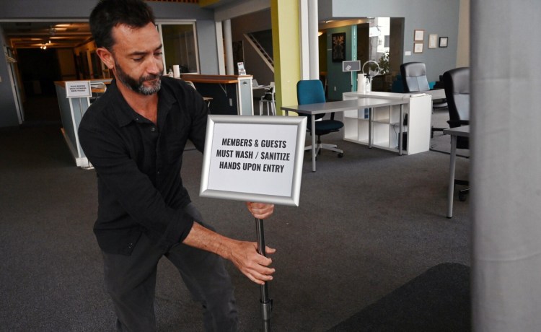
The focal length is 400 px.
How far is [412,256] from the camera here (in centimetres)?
263

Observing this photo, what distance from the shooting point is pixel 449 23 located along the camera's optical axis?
10625 millimetres

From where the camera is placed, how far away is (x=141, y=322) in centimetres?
148

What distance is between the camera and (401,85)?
9117 millimetres

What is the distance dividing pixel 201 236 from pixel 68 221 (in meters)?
2.82

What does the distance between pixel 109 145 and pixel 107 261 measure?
46 centimetres

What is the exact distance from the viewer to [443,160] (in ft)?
16.3

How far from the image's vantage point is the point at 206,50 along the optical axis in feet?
37.4

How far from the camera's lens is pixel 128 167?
126 centimetres

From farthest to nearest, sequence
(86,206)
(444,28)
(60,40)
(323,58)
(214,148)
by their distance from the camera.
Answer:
(60,40) → (323,58) → (444,28) → (86,206) → (214,148)

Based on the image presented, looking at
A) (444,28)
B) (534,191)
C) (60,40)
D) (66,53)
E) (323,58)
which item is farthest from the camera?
(66,53)

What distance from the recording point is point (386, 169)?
15.4ft

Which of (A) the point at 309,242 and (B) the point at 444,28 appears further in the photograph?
(B) the point at 444,28

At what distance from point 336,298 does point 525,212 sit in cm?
164

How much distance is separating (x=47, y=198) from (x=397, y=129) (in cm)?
446

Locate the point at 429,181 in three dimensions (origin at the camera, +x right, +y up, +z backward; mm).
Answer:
(1647, -161, -4188)

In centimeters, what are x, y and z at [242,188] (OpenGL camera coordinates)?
(-8, -6, -112)

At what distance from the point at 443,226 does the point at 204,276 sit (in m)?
2.22

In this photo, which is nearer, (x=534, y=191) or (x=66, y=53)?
(x=534, y=191)

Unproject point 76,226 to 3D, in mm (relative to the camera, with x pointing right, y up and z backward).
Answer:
(-1662, -515, -3457)

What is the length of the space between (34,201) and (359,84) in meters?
4.52

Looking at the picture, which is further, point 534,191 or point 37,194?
point 37,194

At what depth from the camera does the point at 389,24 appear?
10039 mm
